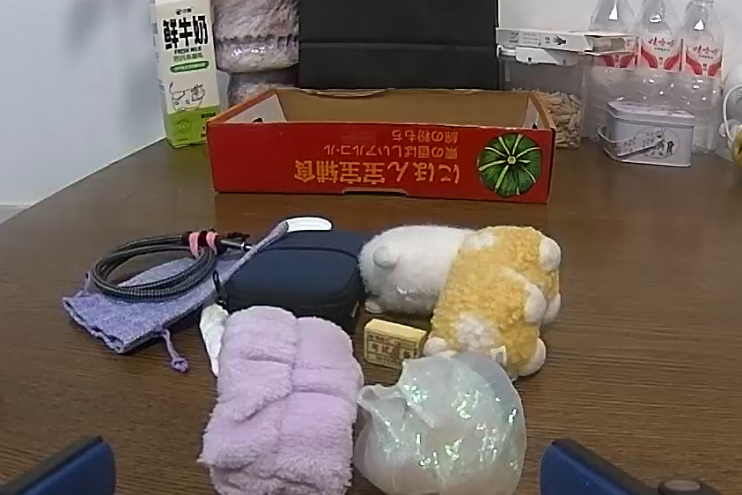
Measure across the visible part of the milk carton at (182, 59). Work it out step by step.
Physical span ≈ 7.3 cm
Endpoints: (158, 62), (214, 56)
Apparent span = √((214 − 158)² + (62 − 56)²) = 56 px
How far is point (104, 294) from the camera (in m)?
0.421
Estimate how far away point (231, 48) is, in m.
0.811
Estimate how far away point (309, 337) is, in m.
0.270
